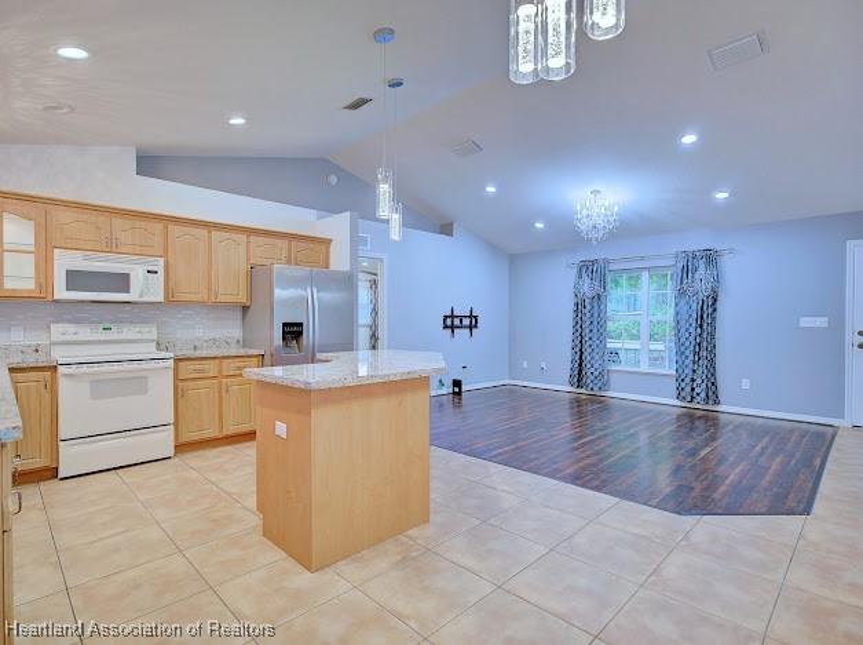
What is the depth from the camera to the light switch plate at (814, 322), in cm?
545.3
